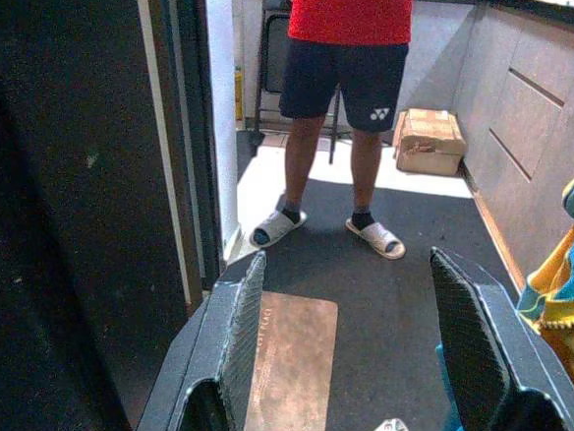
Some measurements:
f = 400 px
What's the depth to the spot at pixel (221, 389)? Measure in millimetres. Number only.

71

distance camera the spot at pixel (358, 383)
Measure in millimetres. Number only.

995

Work out whether the spot at pixel (489, 294) or the spot at pixel (179, 10) is the more distant one.

spot at pixel (179, 10)

At what distance from the camera does the spot at pixel (319, 19) appear? Measure in millimetres. Number only.

1055

If I'm looking through this camera, how far away is the spot at pixel (342, 59)? Measure in millimetres. Number only.

1105

What's the depth of the spot at pixel (349, 404) in this frame? Measure in millimetres. Number only.

950

Judging from the image, how far is the spot at pixel (358, 383) from the spot at pixel (342, 59)? Measure in millimetres. Number only.

855

